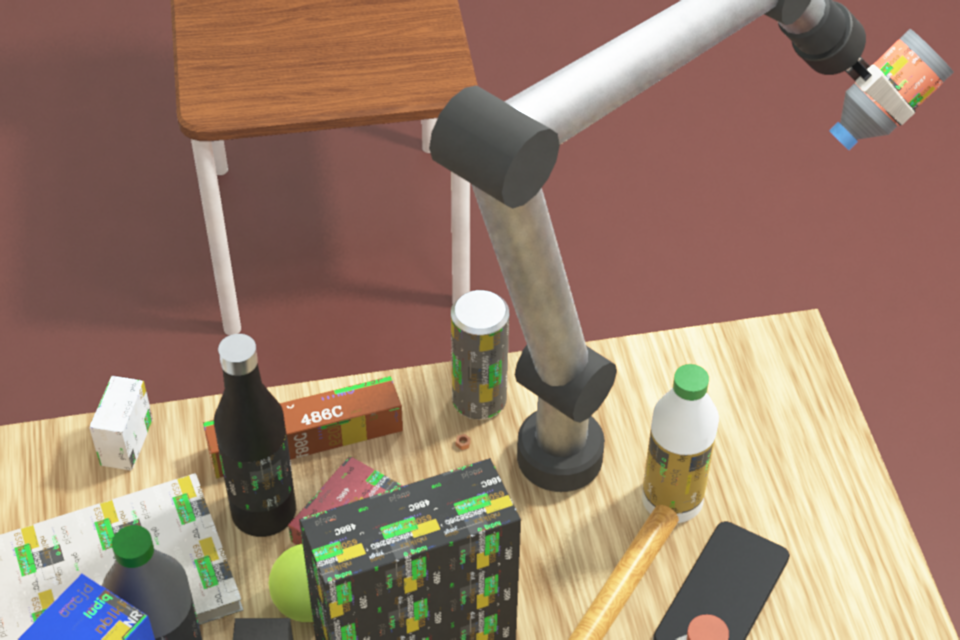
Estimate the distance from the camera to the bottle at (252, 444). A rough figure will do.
Approximately 1.4m.

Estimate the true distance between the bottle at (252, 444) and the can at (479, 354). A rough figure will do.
I'd say 0.2m.

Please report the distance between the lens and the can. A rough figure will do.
Close to 1.5m.

